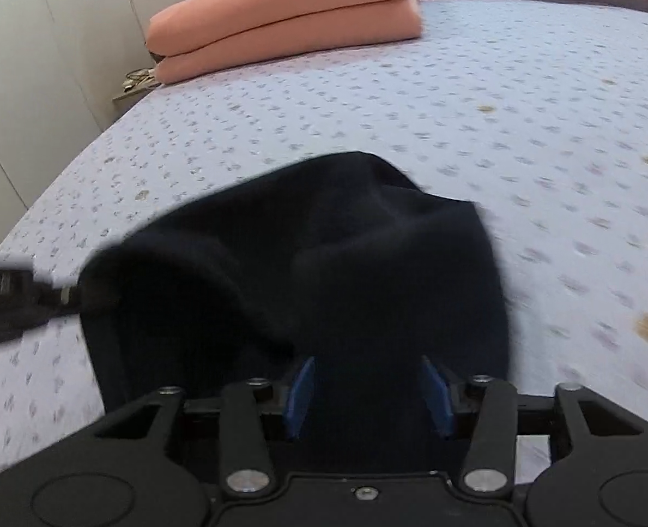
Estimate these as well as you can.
Operator: The spot at (325,51) further away than the spot at (366,132)?
[A] Yes [B] No
Robot: [A]
Operator: Estimate the camera's range to the spot at (583,353).
[A] 20.3 centimeters [B] 38.2 centimeters
Robot: [A]
Operator: Ranking the spot at (573,197) and the spot at (619,50) by distance from the camera, which comes out farther?
[A] the spot at (573,197) [B] the spot at (619,50)
Robot: [B]
Operator: Could you estimate how far the spot at (434,88) is from the camera?
[A] 49.8 centimeters [B] 29.5 centimeters
Robot: [A]
Operator: How far into the scene is the spot at (358,100), counting from the camera?
[A] 50.7 centimeters [B] 106.9 centimeters [C] 11.4 centimeters [D] 24.1 centimeters
Robot: [A]
Operator: How distant is the spot at (434,88) from the spot at (619,50)?
[A] 4.7 centimeters [B] 20.8 centimeters [C] 43.8 centimeters [D] 9.9 centimeters
Robot: [C]
